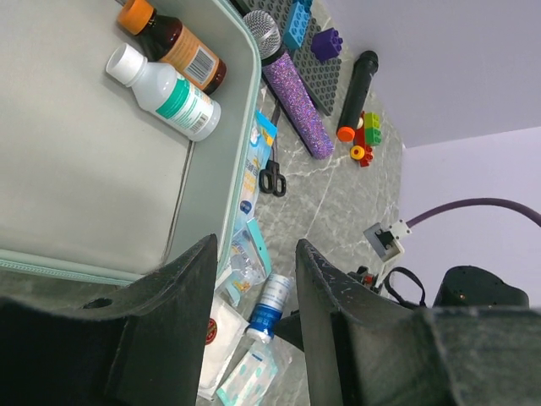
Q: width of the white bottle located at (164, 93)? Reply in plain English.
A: The width across the white bottle located at (164, 93) works out to 4.2 centimeters.
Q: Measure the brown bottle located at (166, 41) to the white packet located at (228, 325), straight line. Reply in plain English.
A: A string stretched from the brown bottle located at (166, 41) to the white packet located at (228, 325) would measure 28.8 centimeters.
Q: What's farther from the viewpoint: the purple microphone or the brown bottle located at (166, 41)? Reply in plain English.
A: From the camera's viewpoint, the farther of the purple microphone and the brown bottle located at (166, 41) is the purple microphone.
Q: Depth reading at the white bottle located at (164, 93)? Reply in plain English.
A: The distance between the lens and the white bottle located at (164, 93) is 28.1 centimeters.
